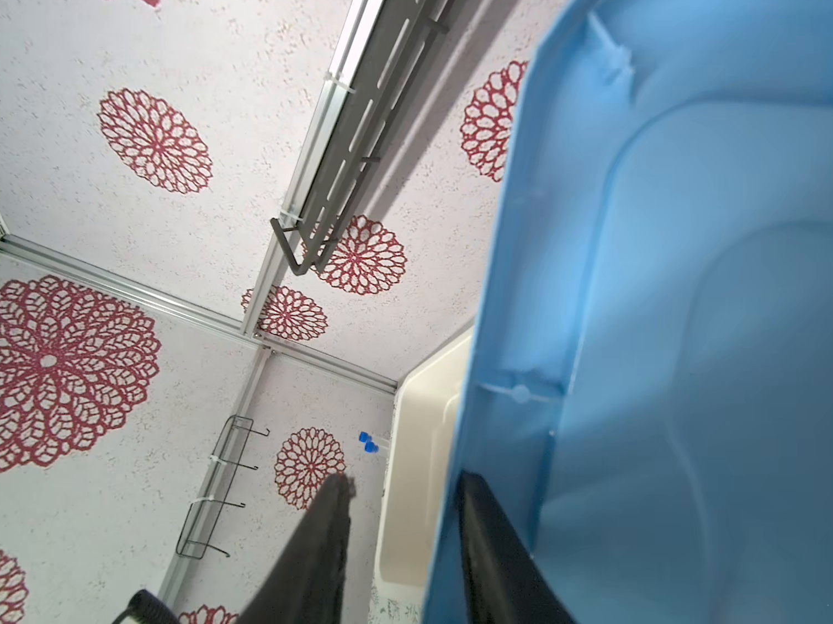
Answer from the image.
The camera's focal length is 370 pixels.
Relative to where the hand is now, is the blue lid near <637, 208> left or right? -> right
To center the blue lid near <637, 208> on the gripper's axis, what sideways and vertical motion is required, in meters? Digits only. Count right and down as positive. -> (0.054, -0.064)
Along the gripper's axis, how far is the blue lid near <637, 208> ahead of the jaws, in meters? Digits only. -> 0.020
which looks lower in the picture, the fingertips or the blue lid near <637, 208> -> the fingertips
